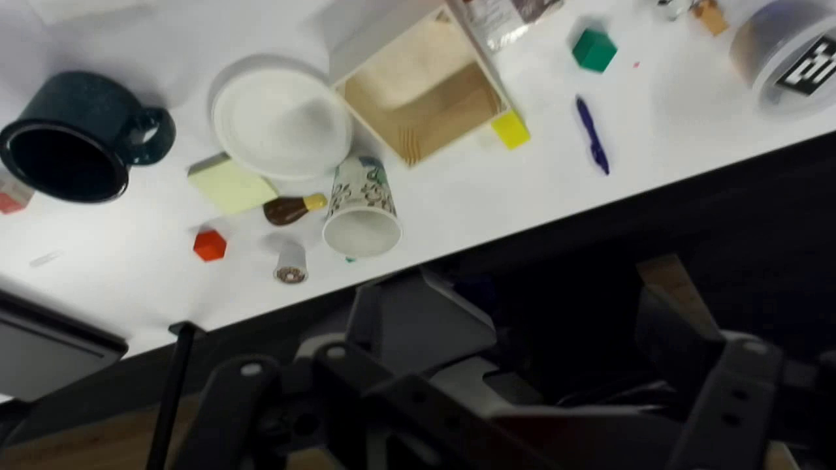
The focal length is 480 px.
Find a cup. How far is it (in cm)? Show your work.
Location: (88, 157)
Edges: (40, 190), (129, 91)
Size in pixels = sqrt((129 - 40)^2 + (190 - 91)^2) = 133 px
Actual size: about 12.9 cm
Depth = focal length * actual size / size in pixels = 480 * 12.9 / 133 = 46.6 cm
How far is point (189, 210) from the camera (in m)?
0.63
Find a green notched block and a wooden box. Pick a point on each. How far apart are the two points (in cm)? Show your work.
Green notched block: pixel (593, 51), depth: about 48.1 cm
Wooden box: pixel (413, 76), depth: about 51.1 cm
Offset in the image plane: about 18.1 cm
Depth offset = 51.1 - 48.1 = 3.0 cm
Total distance = sqrt(offset in the image plane^2 + depth offset^2) = sqrt(18.1^2 + 3.0^2) = 18.3 cm
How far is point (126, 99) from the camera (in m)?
0.49
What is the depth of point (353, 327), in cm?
12.9
